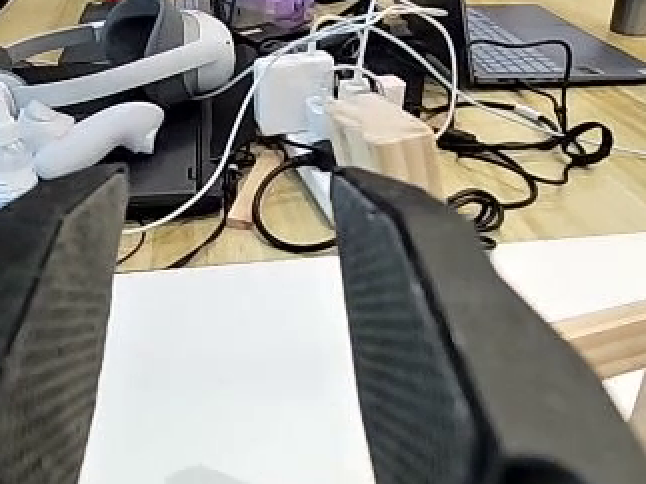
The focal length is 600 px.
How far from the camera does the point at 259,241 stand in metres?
0.528

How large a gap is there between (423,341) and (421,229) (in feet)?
0.049

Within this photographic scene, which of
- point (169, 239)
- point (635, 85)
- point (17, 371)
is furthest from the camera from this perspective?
point (635, 85)

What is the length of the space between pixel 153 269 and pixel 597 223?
1.275 feet

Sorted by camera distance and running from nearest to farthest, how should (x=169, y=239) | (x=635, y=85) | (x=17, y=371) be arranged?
(x=17, y=371) → (x=169, y=239) → (x=635, y=85)

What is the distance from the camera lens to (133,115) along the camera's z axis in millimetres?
547

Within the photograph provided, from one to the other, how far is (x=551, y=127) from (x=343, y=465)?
0.499 meters

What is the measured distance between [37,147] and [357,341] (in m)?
0.520

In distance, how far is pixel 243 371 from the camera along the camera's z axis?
40.7 centimetres

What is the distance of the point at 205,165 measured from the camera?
575mm

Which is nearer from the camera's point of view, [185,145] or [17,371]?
[17,371]

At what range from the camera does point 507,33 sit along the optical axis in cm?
95.7

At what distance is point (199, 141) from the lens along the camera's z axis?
0.608 meters

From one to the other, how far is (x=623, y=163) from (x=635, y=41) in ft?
1.266

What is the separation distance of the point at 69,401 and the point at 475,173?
59.9 centimetres

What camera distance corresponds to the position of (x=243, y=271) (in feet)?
1.602

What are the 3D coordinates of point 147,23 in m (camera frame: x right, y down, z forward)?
(-0.209, -0.262, 0.679)

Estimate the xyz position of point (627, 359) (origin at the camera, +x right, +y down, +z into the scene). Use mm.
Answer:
(115, 43, 261)

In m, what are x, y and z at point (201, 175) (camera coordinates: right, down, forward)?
(-0.116, -0.064, 0.563)

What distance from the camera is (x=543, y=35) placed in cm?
95.6

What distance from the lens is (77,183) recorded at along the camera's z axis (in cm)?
8.3
